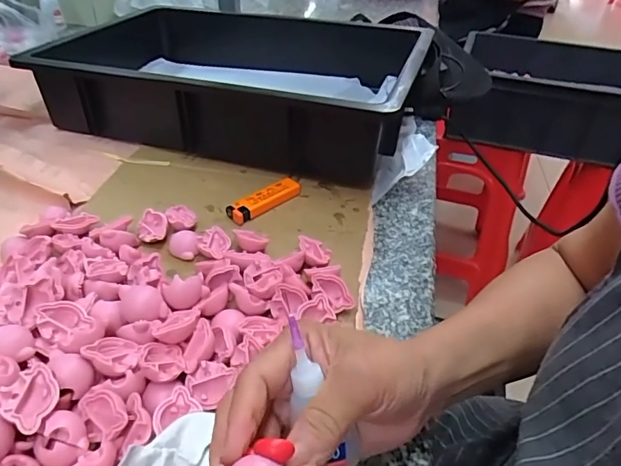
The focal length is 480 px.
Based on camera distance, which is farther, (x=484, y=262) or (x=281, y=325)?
(x=484, y=262)

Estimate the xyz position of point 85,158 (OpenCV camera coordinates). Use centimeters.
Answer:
(-25.8, -8.5, 53.7)

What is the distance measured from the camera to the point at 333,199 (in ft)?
1.644

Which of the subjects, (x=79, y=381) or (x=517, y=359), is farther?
(x=517, y=359)

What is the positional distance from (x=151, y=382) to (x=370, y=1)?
126.1 cm

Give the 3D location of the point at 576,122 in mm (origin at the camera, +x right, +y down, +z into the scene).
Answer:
(640, -266, 1182)

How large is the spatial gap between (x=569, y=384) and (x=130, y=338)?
0.848ft

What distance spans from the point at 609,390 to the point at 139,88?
48.6 cm

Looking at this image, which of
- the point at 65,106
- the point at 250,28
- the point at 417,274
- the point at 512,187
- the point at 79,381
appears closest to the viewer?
the point at 79,381

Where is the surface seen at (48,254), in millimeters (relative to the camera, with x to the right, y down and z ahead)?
(-214, 18, 383)

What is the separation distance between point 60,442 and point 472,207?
1.749 metres

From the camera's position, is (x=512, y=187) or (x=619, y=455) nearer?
(x=619, y=455)

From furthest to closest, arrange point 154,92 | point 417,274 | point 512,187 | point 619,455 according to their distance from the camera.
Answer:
point 512,187
point 154,92
point 417,274
point 619,455

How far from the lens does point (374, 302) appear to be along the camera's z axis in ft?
1.291

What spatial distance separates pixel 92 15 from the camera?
3.317 feet

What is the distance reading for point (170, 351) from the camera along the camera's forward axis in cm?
31.3

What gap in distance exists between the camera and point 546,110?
120.1 cm

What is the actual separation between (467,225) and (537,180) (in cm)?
41.0

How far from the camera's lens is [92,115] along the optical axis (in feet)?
1.835

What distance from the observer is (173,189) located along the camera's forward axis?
18.99 inches

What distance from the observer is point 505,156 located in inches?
50.35

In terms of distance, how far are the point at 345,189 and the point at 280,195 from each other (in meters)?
0.076

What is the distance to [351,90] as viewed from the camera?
72.7 cm
